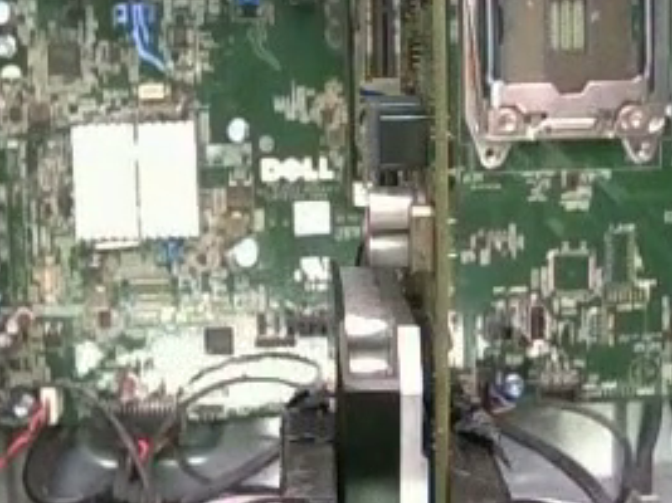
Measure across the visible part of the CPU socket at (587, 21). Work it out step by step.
Actual size ≈ 7.6 cm
Edges: (465, 24), (669, 20)
Apparent size = √((669 − 465)² + (24 − 20)²) = 204 px
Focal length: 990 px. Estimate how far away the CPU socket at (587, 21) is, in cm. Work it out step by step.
Distance from the camera = focal length × actual size / apparent size = 990 × 7.6 / 204 = 36.9 cm
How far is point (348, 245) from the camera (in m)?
0.368
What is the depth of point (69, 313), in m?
0.365
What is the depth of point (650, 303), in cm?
37.5
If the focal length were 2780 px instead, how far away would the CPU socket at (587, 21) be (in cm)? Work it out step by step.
Distance from the camera = focal length × actual size / apparent size = 2780 × 7.6 / 204 = 103.6 cm
